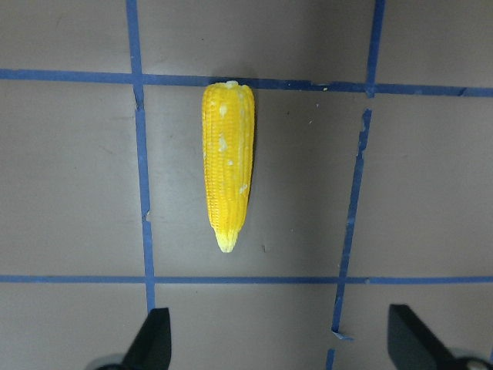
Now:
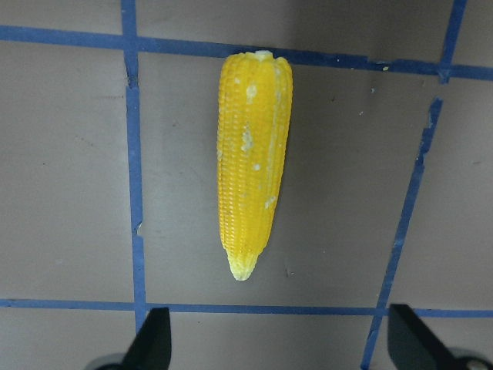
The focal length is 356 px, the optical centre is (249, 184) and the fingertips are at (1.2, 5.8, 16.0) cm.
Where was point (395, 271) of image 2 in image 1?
[351, 245]
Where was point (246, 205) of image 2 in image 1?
[225, 191]
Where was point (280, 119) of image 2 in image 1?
[245, 129]
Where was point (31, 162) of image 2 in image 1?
[66, 167]
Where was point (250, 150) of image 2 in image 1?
[225, 151]
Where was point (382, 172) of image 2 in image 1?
[331, 165]
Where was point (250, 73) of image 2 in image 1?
[221, 97]
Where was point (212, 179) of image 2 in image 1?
[201, 175]
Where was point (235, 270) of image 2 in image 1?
[221, 244]
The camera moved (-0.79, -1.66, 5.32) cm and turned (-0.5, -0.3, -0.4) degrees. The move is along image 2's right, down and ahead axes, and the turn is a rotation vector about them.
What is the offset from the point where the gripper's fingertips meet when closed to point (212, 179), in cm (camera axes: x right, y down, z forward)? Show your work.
Same point in image 1: (201, 175)
Lens distortion: too large to triangulate
Depth ~ 29.7 cm
Right of the camera = (x - centre x) * depth / focal length = (212 - 249) * 29.7 / 356 = -3.1 cm
Down from the camera = (y - centre y) * depth / focal length = (179 - 184) * 29.7 / 356 = -0.4 cm
From the fingertips = (right, down, depth) - fingertips = (-3.1, -0.4, 29.7) - (1.2, 5.8, 16.0) = (-4.3, -6.2, 13.7) cm
Between the fingers? no
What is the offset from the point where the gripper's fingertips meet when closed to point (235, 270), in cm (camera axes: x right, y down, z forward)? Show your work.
Same point in image 1: (221, 244)
Lens distortion: small
Corrected for the turn = (221, 244) rotated by (0.5, 0.3, 0.4) degrees = (223, 241)
Parallax in y = 241 - 270 = -29 px
Pixels from centre = 241 - 184 = 57 px
Depth = (focal length * move down - pixels from centre * move ahead) / parallax = (356 * (-1.66) - 57 * 5.32) / (-29) = (-590.96 - 303.24) / (-29) = -894.2 / (-29) = 30.8 cm
Right of the camera = (x - centre x) * depth / focal length = (235 - 249) * 30.8 / 356 = -1.2 cm
Down from the camera = (y - centre y) * depth / focal length = (270 - 184) * 30.8 / 356 = 7.4 cm
From the fingertips = (right, down, depth) - fingertips = (-1.2, 7.4, 30.8) - (1.2, 5.8, 16.0) = (-2.4, 1.6, 14.8) cm
Between the fingers? no
